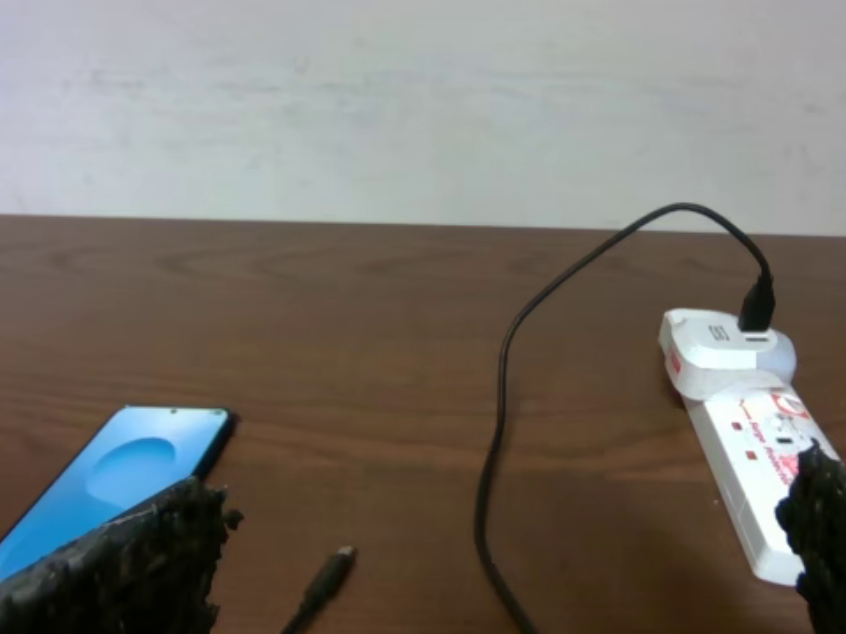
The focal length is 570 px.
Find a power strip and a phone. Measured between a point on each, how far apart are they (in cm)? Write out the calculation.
Power strip: at (732, 367), depth ≈ 32.7 cm
Phone: at (157, 446), depth ≈ 31.8 cm
Difference across the image ≈ 32.8 cm
Depth difference = 32.7 - 31.8 = 0.9 cm
Distance = sqrt(difference across the image^2 + depth difference^2) = sqrt(32.8^2 + 0.9^2) = 32.8 cm
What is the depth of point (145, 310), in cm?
46.0
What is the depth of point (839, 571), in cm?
8.1
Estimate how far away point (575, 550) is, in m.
0.27
